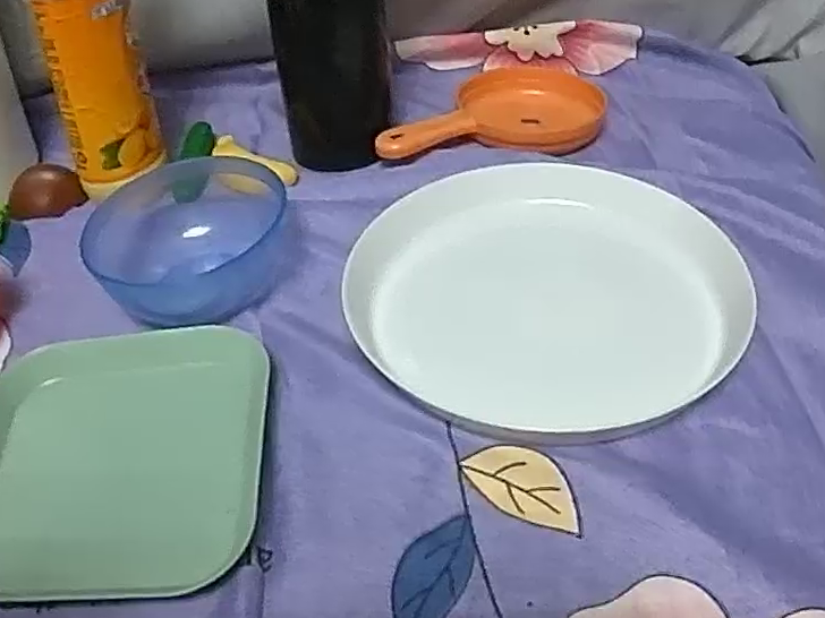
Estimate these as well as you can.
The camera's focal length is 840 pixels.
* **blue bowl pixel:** 183,241
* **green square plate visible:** Yes.
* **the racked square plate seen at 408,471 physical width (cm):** No racked square plate visible.
